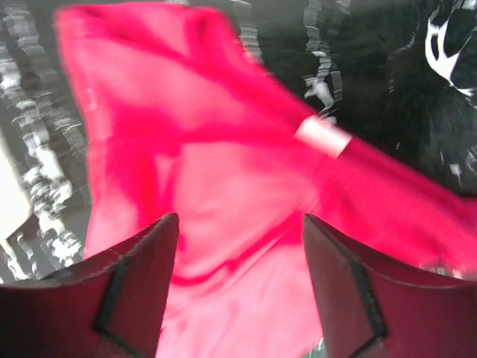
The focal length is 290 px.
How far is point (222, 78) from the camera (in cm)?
17.1
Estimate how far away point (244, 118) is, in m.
0.173
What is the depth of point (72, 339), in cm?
6.1
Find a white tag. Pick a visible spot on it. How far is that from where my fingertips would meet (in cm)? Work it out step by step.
Where the fingertips would meet: at (238, 220), depth ~ 14.9 cm
White tag: at (322, 138), depth ~ 15.6 cm
Forward = object depth - fingertip depth = 15.6 - 14.9 = 0.7 cm
Right of the fingertips ~ 4.5 cm
Down from the fingertips ~ -4.3 cm
Straight-line distance = sqrt(forward**2 + right**2 + down**2) = sqrt(0.7**2 + 4.5**2 + (-4.3)**2) = 6.3 cm
